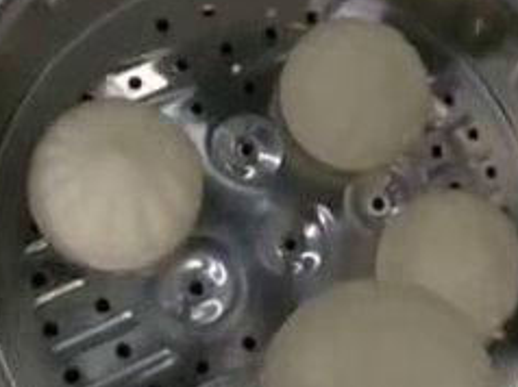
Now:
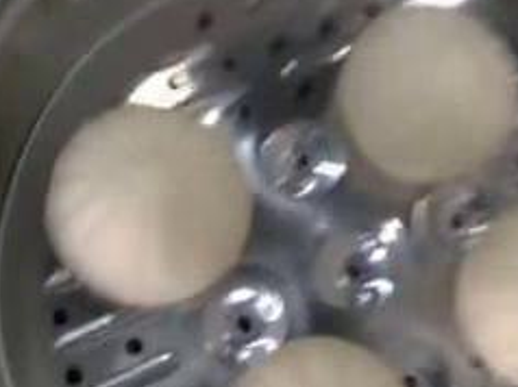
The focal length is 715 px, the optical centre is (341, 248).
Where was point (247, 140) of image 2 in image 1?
[199, 131]
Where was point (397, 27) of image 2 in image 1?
[330, 36]
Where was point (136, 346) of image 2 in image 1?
[103, 305]
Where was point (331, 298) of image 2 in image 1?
[272, 267]
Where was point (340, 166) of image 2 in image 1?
[279, 154]
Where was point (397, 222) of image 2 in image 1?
[328, 203]
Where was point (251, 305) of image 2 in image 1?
[203, 271]
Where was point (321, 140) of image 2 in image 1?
[262, 131]
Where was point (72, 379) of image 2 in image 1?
[49, 332]
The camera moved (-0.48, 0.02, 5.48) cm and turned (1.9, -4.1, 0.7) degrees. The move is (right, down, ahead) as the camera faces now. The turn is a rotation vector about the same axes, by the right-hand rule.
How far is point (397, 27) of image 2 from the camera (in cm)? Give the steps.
In image 1: (330, 36)
Lens distortion: small
Corrected for the turn = (330, 36) rotated by (-1.9, 4.1, -0.7) degrees = (379, 61)
Disparity in y = 61 - 27 = 34 px
Pixels from centre = 61 - 248 = -187 px
Depth = (focal length × move down - pixels from centre × move ahead) / disparity = (715 × 0.02 - (-187) × 5.48) / 34 = (14.3 - (-1024.76)) / 34 = 1039.06 / 34 = 30.6 cm
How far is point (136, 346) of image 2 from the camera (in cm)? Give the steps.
In image 1: (103, 305)
Lens distortion: small
Corrected for the turn = (103, 305) rotated by (-1.9, 4.1, -0.7) degrees = (159, 330)
Disparity in x = 159 - 136 = 23 px
Pixels from centre = 159 - 341 = -182 px
Depth = (focal length × move right - pixels from centre × move ahead) / disparity = (715 × (-0.48) - (-182) × 5.48) / 23 = (-343.2 - (-997.36)) / 23 = 654.16 / 23 = 28.4 cm
